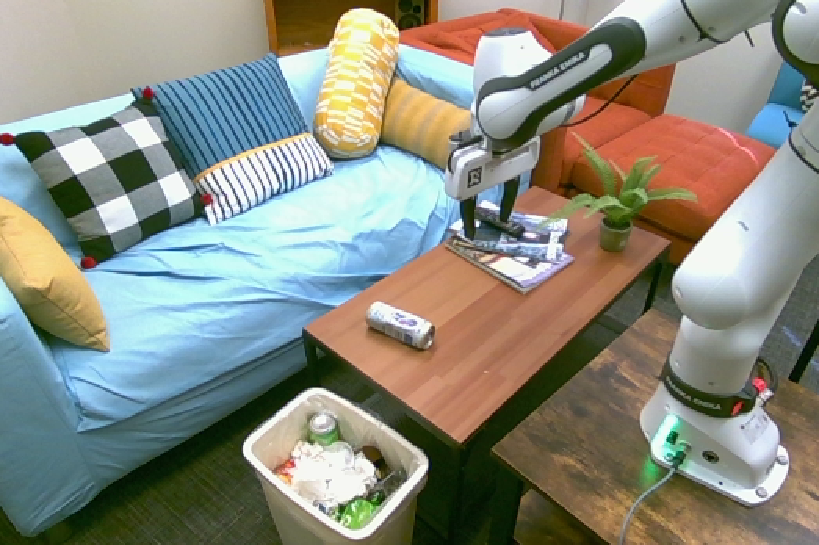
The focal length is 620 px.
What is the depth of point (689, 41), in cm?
70.0
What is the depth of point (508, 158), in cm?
104.1
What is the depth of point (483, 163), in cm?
100.2
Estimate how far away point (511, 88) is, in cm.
81.1
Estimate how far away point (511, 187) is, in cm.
109.3
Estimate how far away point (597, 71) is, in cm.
73.6
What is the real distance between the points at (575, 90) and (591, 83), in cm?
2.1
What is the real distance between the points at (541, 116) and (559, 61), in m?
0.074
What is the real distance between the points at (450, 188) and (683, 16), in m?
0.428
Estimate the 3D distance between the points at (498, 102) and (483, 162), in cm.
18.0
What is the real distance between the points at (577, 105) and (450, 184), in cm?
22.8
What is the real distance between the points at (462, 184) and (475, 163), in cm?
3.8
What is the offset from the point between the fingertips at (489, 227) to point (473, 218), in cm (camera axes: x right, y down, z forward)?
-3.3, -1.3, -6.0
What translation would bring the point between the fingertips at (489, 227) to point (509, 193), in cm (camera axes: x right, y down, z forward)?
3.4, -6.0, -1.6
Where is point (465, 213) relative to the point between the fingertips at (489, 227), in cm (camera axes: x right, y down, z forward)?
-4.6, -2.2, -5.5
